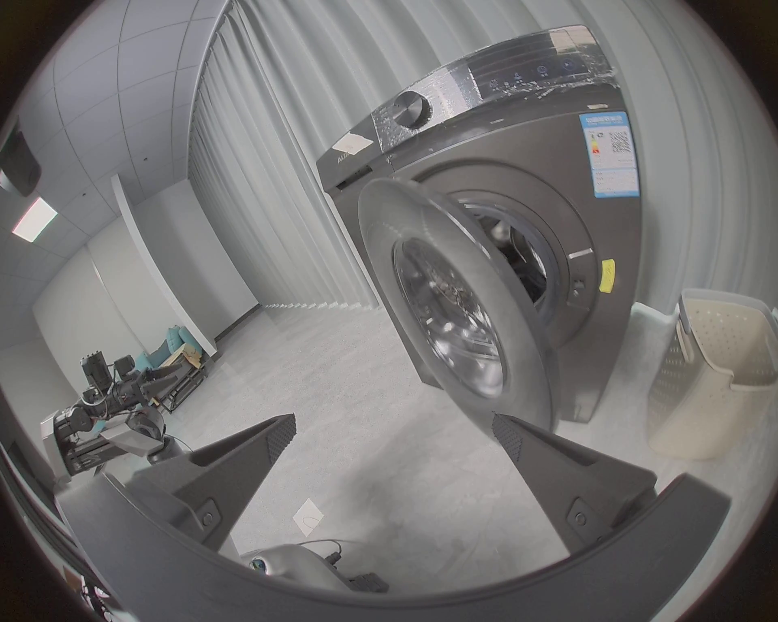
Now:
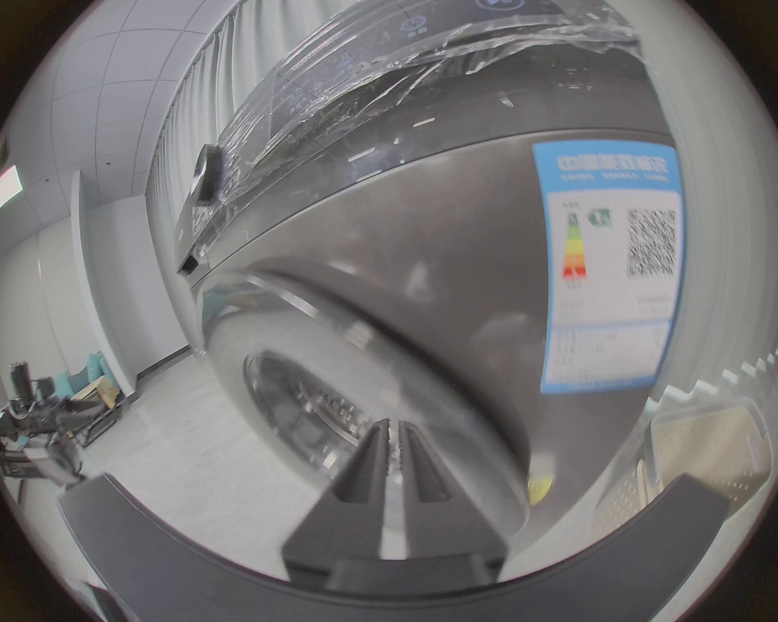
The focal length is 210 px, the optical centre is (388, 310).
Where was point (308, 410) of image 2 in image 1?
[432, 287]
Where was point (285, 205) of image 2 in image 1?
[486, 128]
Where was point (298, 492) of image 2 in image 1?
[402, 389]
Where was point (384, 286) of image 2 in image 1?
[534, 160]
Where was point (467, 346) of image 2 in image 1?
[566, 180]
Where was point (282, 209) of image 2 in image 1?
[484, 130]
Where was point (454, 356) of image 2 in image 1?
[561, 186]
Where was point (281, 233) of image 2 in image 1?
[481, 140]
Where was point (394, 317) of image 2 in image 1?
[537, 172]
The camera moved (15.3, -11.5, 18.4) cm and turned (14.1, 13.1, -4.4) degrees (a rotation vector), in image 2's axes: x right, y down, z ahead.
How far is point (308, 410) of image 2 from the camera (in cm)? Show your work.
Match in image 1: (432, 287)
Lens distortion: too large to triangulate
Depth: about 39.0 cm
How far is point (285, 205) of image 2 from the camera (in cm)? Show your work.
Match in image 1: (486, 128)
Lens distortion: too large to triangulate
Depth: about 11.1 cm
